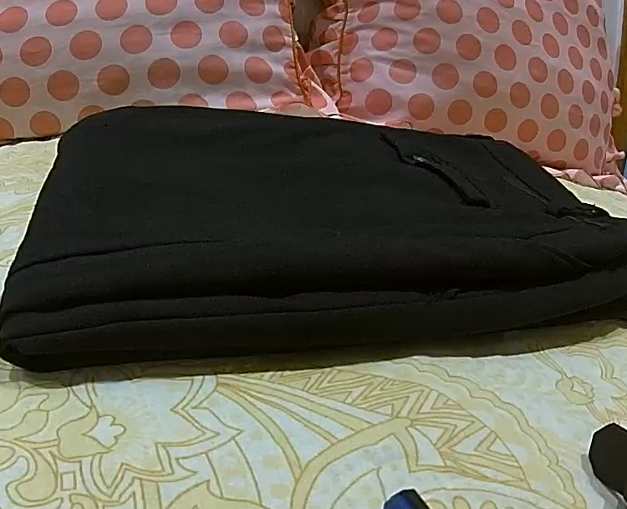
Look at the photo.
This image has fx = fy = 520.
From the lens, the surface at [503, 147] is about 0.384 metres away.
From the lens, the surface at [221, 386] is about 0.156 metres away.
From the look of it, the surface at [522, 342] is 0.210 metres from the camera.
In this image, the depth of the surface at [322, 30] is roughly 0.560 metres.
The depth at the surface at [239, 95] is 0.464 metres.
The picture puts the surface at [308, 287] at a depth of 0.175 metres.
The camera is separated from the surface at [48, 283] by 0.157 metres.
